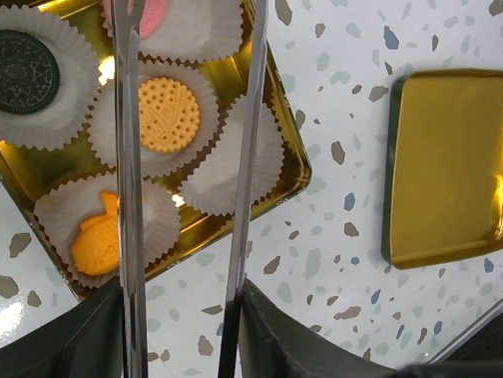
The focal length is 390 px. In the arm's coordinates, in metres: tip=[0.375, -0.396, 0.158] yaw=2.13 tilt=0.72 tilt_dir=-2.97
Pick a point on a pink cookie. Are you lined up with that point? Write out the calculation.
Pink cookie: pixel (152, 2)
Going straight down, the gripper lands at: (127, 219)
Gap right in the image: about 0.017 m
Gap up in the image: about 0.139 m
Image right, in the arm's axes = (cos(yaw), sin(yaw)) = (cos(2.13), sin(2.13)) = (-0.531, 0.848)
Image up, in the arm's axes = (-sin(yaw), cos(yaw)) = (-0.848, -0.531)
Move = gap right * image right + gap up * image up = 0.017 * (-0.531, 0.848) + 0.139 * (-0.848, -0.531) = (-0.127, -0.059) m
Goal = tip + move = (0.375, -0.396) + (-0.127, -0.059) = (0.248, -0.455) m
Length of the move = sqrt((-0.127)^2 + (-0.059)^2) = 0.140 m
Lined up (within 0.02 m)? 0.140 >= 0.02, so no
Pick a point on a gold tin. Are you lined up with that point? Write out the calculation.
Gold tin: pixel (26, 167)
Going straight down, the gripper lands at: (127, 219)
Gap right in the image: about -0.063 m
Gap up in the image: about 0.038 m
Image right, in the arm's axes = (cos(yaw), sin(yaw)) = (cos(2.13), sin(2.13)) = (-0.531, 0.848)
Image up, in the arm's axes = (-sin(yaw), cos(yaw)) = (-0.848, -0.531)
Move = gap right * image right + gap up * image up = -0.063 * (-0.531, 0.848) + 0.038 * (-0.848, -0.531) = (0.001, -0.074) m
Goal = tip + move = (0.375, -0.396) + (0.001, -0.074) = (0.376, -0.470) m
Length of the move = sqrt(0.001^2 + (-0.074)^2) = 0.074 m
Lined up (within 0.02 m)? 0.074 >= 0.02, so no
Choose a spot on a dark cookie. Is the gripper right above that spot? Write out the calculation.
Dark cookie: pixel (15, 71)
Going straight down, the gripper lands at: (127, 219)
Gap right in the image: about -0.063 m
Gap up in the image: about 0.093 m
Image right, in the arm's axes = (cos(yaw), sin(yaw)) = (cos(2.13), sin(2.13)) = (-0.531, 0.848)
Image up, in the arm's axes = (-sin(yaw), cos(yaw)) = (-0.848, -0.531)
Move = gap right * image right + gap up * image up = -0.063 * (-0.531, 0.848) + 0.093 * (-0.848, -0.531) = (-0.045, -0.103) m
Goal = tip + move = (0.375, -0.396) + (-0.045, -0.103) = (0.330, -0.499) m
Length of the move = sqrt((-0.045)^2 + (-0.103)^2) = 0.112 m
Lined up (within 0.02 m)? 0.112 >= 0.02, so no
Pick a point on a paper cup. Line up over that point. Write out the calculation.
Paper cup: pixel (207, 16)
Going straight down, the gripper lands at: (127, 219)
Gap right in the image: about 0.052 m
Gap up in the image: about 0.134 m
Image right, in the arm's axes = (cos(yaw), sin(yaw)) = (cos(2.13), sin(2.13)) = (-0.531, 0.848)
Image up, in the arm's axes = (-sin(yaw), cos(yaw)) = (-0.848, -0.531)
Move = gap right * image right + gap up * image up = 0.052 * (-0.531, 0.848) + 0.134 * (-0.848, -0.531) = (-0.141, -0.027) m
Goal = tip + move = (0.375, -0.396) + (-0.141, -0.027) = (0.234, -0.423) m
Length of the move = sqrt((-0.141)^2 + (-0.027)^2) = 0.144 m
Lined up already (within 0.02 m)? 0.144 >= 0.02, so no
